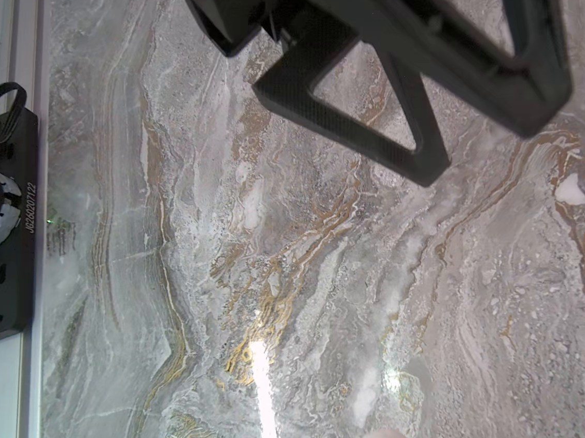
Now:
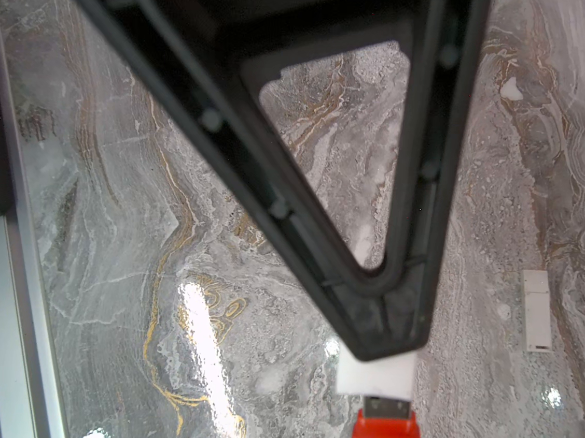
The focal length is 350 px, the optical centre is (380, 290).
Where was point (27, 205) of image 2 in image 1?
[41, 323]
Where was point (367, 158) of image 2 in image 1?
[379, 281]
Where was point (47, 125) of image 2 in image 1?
[69, 238]
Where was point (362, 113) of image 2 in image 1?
[378, 224]
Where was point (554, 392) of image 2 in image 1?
out of view
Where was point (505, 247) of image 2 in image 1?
[556, 414]
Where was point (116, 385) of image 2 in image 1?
out of view
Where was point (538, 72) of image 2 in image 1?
out of view
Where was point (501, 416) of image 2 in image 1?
out of view
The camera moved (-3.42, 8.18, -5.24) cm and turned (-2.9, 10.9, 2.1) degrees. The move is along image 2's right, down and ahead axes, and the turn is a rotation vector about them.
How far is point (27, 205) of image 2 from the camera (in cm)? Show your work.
In image 1: (41, 323)
Lens distortion: small
With the camera's turn undone = (41, 323) rotated by (2.9, -10.9, -2.1) degrees = (-115, 328)
Shift in x = -115 - 27 = -142 px
Pixels from centre = -115 - 380 = -495 px
Depth = (focal length * move right - pixels from centre * move ahead) / shift = (350 * (-3.42) - (-495) * (-5.24)) / (-142) = (-1197 - 2593.8) / (-142) = -3790.8 / (-142) = 26.7 cm
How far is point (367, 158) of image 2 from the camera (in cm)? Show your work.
In image 1: (379, 281)
Lens distortion: small, but non-square pixels can throw off triangulation
Depth ~ 27.8 cm
